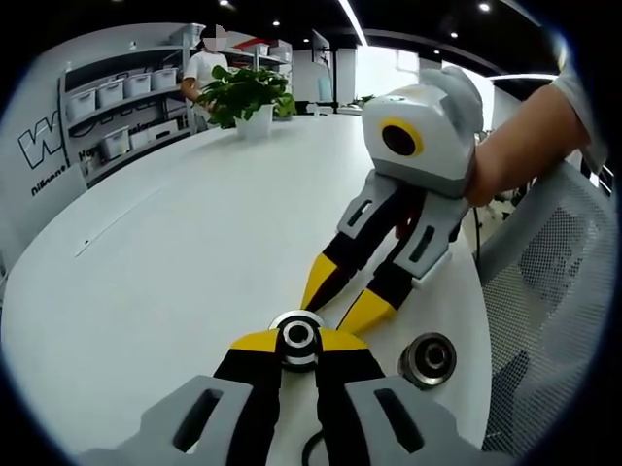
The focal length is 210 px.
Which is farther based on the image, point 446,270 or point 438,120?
point 446,270

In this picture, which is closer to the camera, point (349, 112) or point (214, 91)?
point (214, 91)

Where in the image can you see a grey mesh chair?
(554, 281)

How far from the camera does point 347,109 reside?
2.860m

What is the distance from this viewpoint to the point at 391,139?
108mm

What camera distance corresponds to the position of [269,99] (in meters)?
0.588

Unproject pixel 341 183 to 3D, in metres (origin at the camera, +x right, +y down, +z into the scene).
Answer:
(0.060, -0.091, 0.344)

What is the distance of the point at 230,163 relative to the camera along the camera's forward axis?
0.450m

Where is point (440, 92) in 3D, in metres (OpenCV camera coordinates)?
(0.079, -0.085, 0.079)

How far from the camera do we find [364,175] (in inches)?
14.91

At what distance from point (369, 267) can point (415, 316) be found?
0.220ft

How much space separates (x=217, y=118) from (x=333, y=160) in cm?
46.8

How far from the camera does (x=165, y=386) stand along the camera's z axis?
0.094 meters

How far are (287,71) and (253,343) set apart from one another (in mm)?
5057

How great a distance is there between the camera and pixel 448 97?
0.077 meters

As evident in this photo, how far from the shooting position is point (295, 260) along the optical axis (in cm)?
20.2

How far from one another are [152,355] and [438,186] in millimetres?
250

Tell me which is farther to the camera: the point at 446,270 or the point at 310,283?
the point at 446,270
